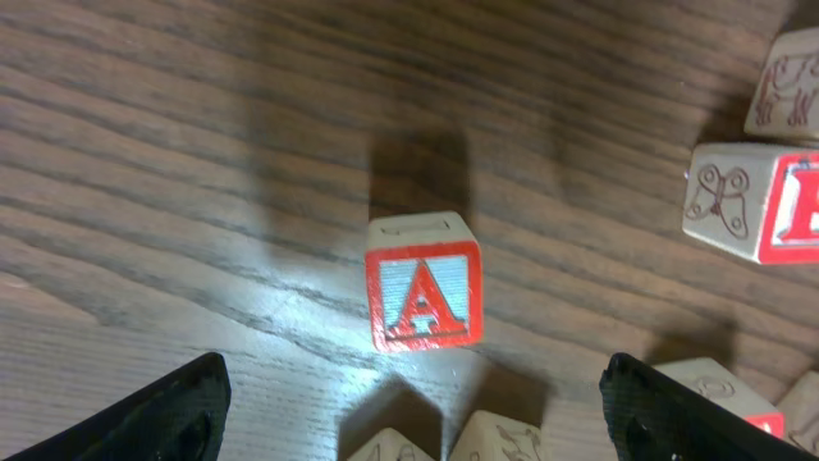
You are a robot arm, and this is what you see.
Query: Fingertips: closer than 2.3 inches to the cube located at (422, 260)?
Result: Yep
